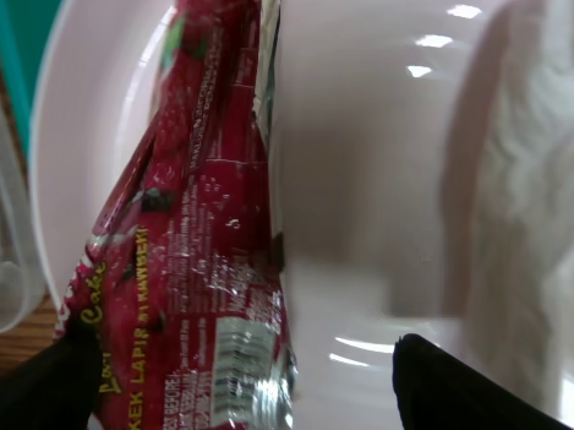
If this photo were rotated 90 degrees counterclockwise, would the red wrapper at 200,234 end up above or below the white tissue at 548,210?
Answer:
Below
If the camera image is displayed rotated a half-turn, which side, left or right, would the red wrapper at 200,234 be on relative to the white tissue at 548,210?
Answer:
Right
